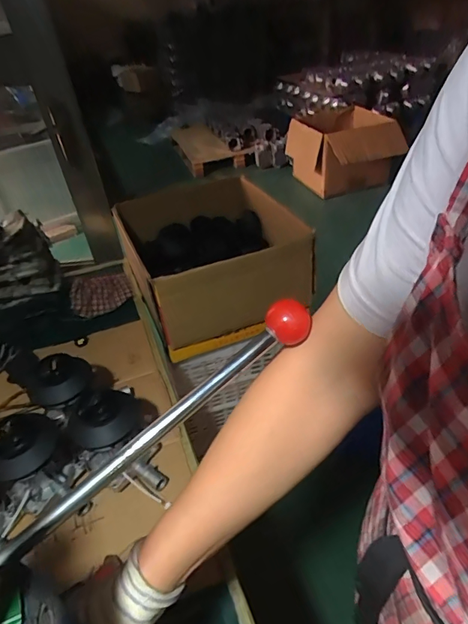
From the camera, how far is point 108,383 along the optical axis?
2.956ft

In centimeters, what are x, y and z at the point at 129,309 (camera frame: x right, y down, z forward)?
(-27.3, -0.5, 112.8)

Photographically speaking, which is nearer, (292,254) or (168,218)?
(292,254)

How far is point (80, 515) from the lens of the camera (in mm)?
665

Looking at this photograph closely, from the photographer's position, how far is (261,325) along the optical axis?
110.7 cm

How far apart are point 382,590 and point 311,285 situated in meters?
0.788

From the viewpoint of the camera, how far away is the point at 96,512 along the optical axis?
67.2 centimetres

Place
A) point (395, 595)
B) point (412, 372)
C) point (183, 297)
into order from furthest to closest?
point (183, 297) → point (395, 595) → point (412, 372)

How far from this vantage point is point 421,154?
249mm

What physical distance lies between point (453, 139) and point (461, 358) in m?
0.119

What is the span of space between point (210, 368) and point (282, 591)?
0.590m

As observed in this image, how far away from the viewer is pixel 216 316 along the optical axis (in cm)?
101.4

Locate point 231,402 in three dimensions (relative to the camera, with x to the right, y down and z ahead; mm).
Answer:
(-6, 270, 1291)

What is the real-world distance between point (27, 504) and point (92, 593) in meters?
0.176

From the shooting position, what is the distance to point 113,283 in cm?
113.4

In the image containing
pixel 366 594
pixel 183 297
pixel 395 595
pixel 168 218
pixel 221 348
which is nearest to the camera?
pixel 395 595

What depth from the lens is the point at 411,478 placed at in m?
0.245

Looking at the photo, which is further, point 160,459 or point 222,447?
point 160,459

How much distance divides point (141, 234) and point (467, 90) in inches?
44.31

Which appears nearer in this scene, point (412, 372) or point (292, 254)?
point (412, 372)

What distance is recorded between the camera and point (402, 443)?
0.802ft

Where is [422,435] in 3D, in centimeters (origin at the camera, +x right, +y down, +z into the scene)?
(10.3, 6.8, 23.7)

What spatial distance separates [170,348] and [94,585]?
524 millimetres
